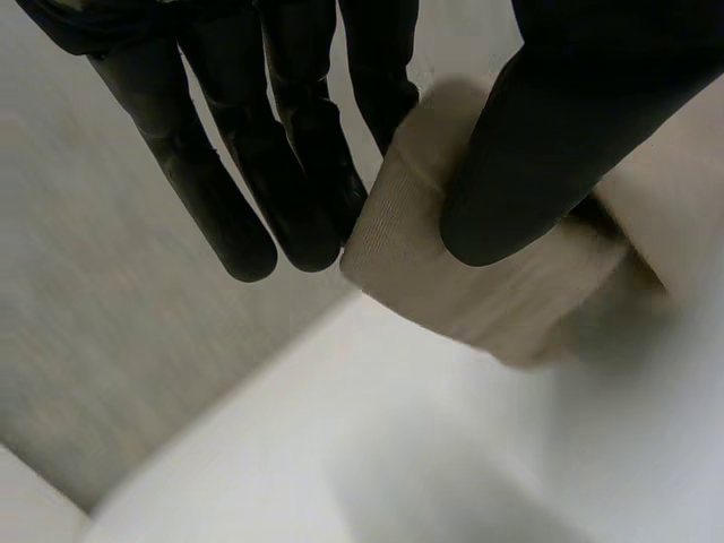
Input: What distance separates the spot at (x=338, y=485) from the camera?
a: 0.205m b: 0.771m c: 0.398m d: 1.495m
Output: c
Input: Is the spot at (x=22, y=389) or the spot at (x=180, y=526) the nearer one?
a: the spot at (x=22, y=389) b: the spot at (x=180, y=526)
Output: b
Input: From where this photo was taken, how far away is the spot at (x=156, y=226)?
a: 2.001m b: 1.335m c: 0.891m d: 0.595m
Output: d
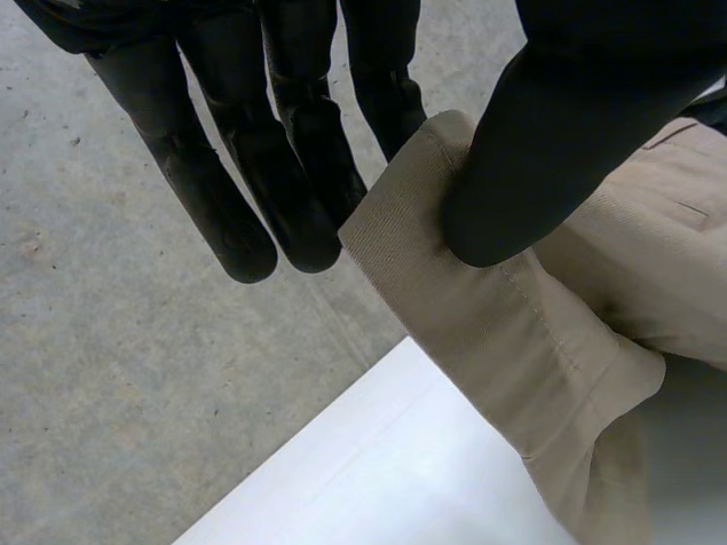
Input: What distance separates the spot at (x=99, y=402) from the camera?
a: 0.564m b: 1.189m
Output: a
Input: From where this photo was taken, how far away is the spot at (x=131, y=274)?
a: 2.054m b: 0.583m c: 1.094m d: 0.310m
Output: b
